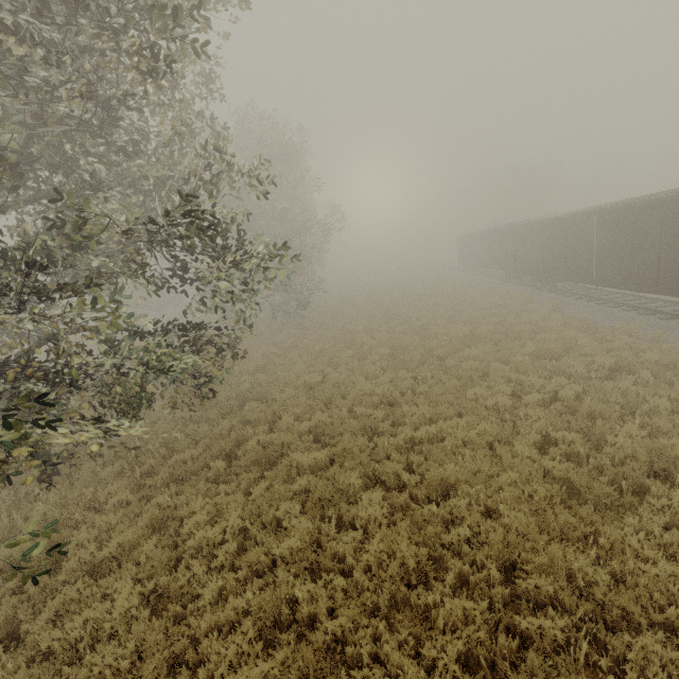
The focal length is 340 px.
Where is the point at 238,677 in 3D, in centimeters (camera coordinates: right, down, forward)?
(-120, 401, 403)

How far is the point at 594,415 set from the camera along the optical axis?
848 centimetres

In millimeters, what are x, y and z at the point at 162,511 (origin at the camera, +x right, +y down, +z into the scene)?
(-3723, 3634, 7156)

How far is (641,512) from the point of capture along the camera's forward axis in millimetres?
5742

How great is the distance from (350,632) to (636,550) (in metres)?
4.33

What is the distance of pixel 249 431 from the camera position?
10445 mm

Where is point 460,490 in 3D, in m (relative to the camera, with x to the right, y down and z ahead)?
(2.36, 2.94, 6.60)

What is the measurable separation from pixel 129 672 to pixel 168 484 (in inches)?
183

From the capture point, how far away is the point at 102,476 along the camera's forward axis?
8.99 m

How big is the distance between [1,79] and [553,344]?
16.0m

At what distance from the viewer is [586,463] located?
22.1ft

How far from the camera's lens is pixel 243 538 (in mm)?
6676

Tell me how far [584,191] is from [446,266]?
72.2ft

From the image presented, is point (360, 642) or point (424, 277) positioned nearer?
point (360, 642)

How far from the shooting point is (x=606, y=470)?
6711 millimetres

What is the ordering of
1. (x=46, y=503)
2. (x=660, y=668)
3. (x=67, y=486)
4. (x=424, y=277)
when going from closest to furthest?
(x=660, y=668), (x=46, y=503), (x=67, y=486), (x=424, y=277)

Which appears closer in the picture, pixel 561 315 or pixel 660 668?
pixel 660 668

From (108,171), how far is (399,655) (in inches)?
420

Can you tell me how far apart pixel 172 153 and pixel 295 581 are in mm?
11290

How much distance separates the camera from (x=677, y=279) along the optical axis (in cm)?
1245

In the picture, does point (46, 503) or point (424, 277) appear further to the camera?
point (424, 277)

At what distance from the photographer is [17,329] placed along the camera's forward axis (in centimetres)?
487

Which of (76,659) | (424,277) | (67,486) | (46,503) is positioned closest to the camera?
(76,659)
